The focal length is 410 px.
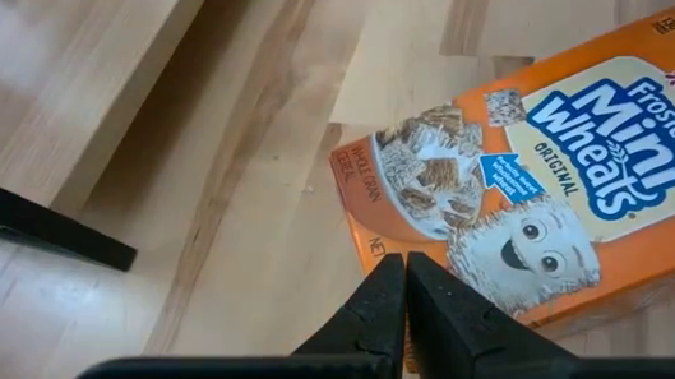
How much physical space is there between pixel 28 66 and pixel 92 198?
6.8 centimetres

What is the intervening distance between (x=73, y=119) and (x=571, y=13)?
224mm

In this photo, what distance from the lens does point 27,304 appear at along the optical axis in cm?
20.0

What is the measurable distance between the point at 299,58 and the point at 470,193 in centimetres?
14.5

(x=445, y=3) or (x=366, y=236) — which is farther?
(x=445, y=3)

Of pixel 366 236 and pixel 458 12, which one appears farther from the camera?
pixel 458 12

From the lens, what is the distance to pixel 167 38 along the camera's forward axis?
0.198 m

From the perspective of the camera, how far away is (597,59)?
118mm

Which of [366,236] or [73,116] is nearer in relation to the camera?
[366,236]

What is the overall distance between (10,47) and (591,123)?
0.881 feet

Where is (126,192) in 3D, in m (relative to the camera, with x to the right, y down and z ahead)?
(-0.105, 0.001, 0.214)

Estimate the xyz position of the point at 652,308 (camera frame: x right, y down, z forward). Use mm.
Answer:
(99, 37, 121)

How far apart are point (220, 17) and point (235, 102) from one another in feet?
0.245

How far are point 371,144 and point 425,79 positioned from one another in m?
0.079

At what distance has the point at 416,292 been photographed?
86 mm

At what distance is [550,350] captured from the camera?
5.7 centimetres

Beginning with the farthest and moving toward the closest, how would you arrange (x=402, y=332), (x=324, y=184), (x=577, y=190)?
(x=324, y=184), (x=577, y=190), (x=402, y=332)

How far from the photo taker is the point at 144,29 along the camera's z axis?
197 mm

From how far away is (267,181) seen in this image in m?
0.191

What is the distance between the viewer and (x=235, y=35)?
9.77 inches

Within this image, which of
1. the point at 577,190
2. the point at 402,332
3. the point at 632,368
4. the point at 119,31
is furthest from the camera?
the point at 119,31

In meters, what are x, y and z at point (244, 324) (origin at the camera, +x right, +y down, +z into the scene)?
(-0.036, 0.052, 0.161)

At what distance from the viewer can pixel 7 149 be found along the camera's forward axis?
0.602ft
